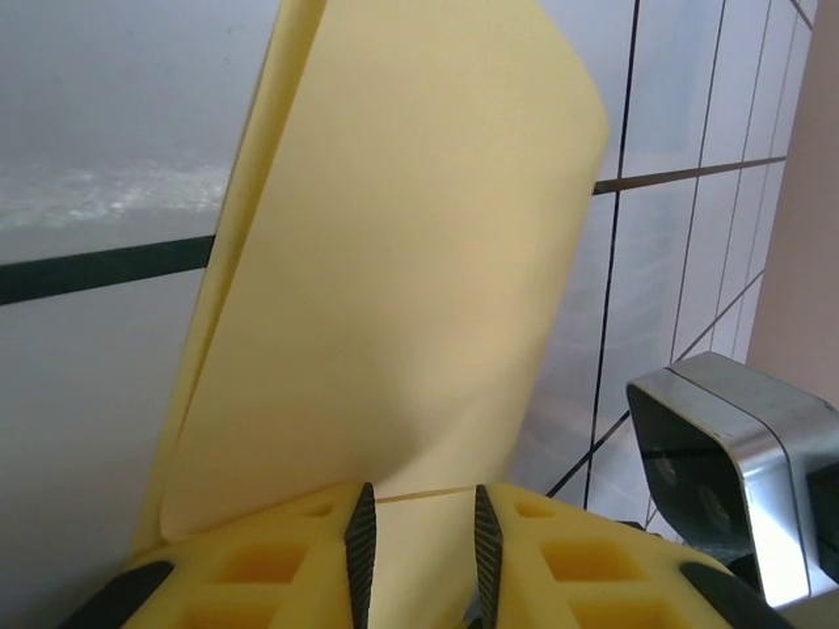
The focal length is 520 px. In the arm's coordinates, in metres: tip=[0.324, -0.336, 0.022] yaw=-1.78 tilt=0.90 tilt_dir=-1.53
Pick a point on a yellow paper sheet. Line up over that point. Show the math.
Yellow paper sheet: at (374, 354)
Going straight down, the gripper lands at: (375, 481)
Offset right in the image ~ 0.001 m
Offset up in the image ~ 0.026 m
Image right, in the arm's axes = (cos(yaw), sin(yaw)) = (cos(-1.78), sin(-1.78)) = (-0.208, -0.978)
Image up, in the arm's axes = (-sin(yaw), cos(yaw)) = (0.978, -0.208)
Move = offset right * image right + offset up * image up = 0.001 * (-0.208, -0.978) + 0.026 * (0.978, -0.208) = (0.025, -0.006) m
New position = tip + move = (0.324, -0.336) + (0.025, -0.006) = (0.349, -0.342) m
Length of the move = sqrt(0.025**2 + (-0.006)**2) = 0.026 m
Lined up before the move (within 0.02 m)? 0.026 >= 0.02, so no
